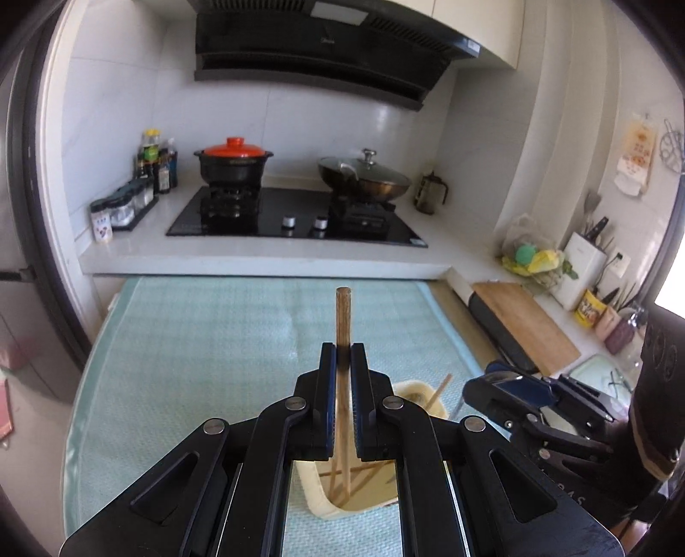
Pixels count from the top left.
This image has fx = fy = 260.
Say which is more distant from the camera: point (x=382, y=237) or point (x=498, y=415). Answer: point (x=382, y=237)
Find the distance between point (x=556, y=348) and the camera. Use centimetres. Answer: 46.2
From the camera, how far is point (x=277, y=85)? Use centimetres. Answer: 77.9
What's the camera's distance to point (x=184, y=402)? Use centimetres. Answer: 32.0
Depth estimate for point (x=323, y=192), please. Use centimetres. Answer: 103.6
